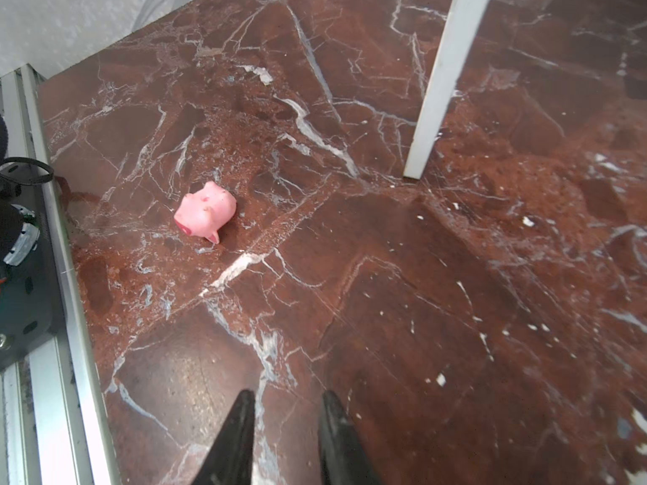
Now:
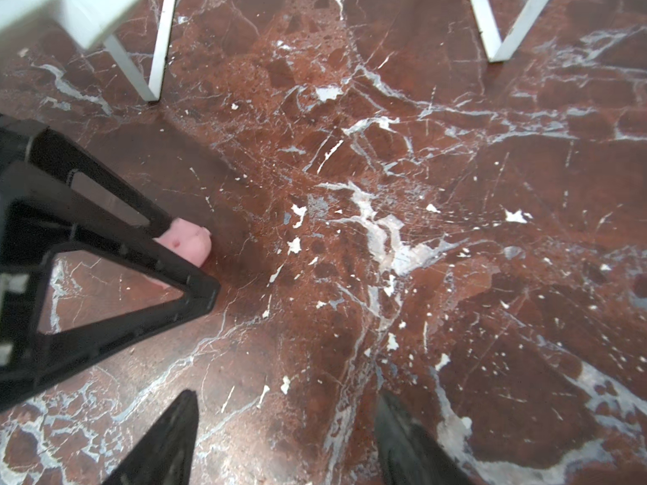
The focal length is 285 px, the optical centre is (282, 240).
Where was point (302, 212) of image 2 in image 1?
out of view
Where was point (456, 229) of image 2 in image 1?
out of view
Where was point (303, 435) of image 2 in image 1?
out of view
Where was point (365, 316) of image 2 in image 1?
out of view
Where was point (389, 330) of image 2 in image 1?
out of view
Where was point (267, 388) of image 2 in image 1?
out of view
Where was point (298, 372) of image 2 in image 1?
out of view
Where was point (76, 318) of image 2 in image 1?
[285, 422]
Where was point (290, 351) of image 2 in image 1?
out of view
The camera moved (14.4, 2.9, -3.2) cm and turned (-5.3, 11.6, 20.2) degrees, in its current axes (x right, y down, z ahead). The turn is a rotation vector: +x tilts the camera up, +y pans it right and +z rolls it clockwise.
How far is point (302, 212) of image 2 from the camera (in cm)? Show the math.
Match in image 1: out of view, so can't triangulate
Estimated depth ≈ 20.3 cm
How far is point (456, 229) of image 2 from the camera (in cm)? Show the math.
Match in image 1: out of view, so can't triangulate
Estimated depth ≈ 18.5 cm
